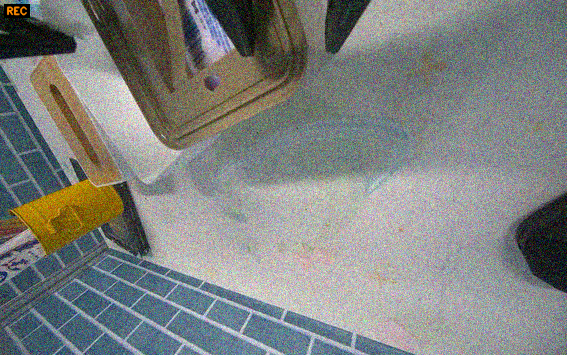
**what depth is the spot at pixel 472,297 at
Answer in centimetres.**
approx. 20.2 centimeters

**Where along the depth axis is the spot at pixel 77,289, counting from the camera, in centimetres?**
approx. 52.3 centimeters

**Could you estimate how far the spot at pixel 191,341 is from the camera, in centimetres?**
approx. 35.7 centimeters

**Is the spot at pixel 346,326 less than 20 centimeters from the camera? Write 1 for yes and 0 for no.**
0

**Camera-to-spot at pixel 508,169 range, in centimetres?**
approx. 15.3 centimeters

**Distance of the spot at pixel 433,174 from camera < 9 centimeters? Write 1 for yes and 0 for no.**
0

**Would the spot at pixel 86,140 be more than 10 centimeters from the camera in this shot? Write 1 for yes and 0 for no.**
1

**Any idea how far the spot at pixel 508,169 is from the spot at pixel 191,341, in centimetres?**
approx. 49.7 centimeters

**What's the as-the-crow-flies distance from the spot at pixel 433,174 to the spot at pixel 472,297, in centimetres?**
approx. 13.5 centimeters

